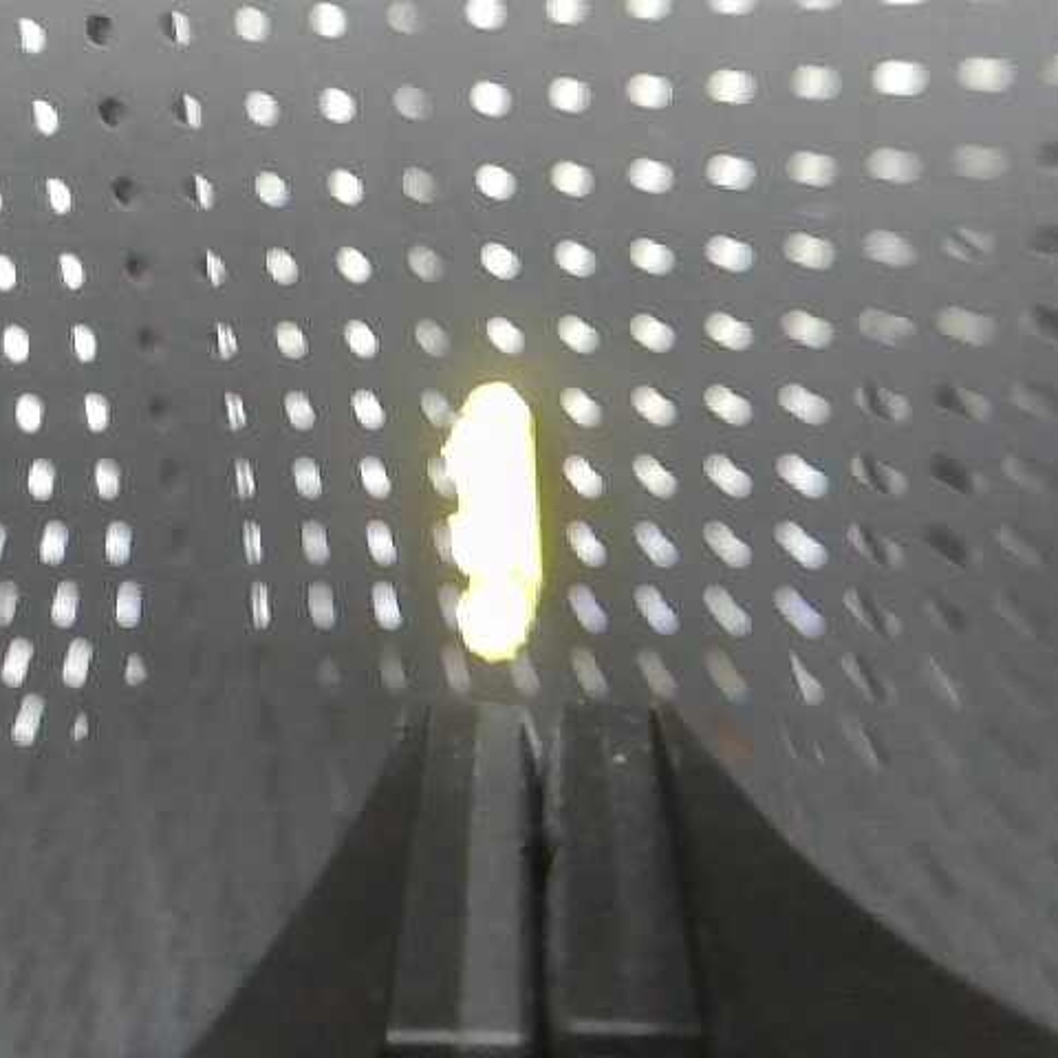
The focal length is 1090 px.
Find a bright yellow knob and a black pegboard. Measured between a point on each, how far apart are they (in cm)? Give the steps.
Bright yellow knob: at (492, 516), depth ≈ 22.3 cm
Black pegboard: at (893, 331), depth ≈ 22.1 cm
Difference across the image ≈ 8.9 cm
Depth difference = 22.3 − 22.1 = 0.2 cm
Straight-line distance = √(difference across the image² + depth difference²) = √(8.9² + 0.2²) = 8.9 cm
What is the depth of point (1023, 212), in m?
0.21
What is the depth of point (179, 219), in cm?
23.4
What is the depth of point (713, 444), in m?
0.23
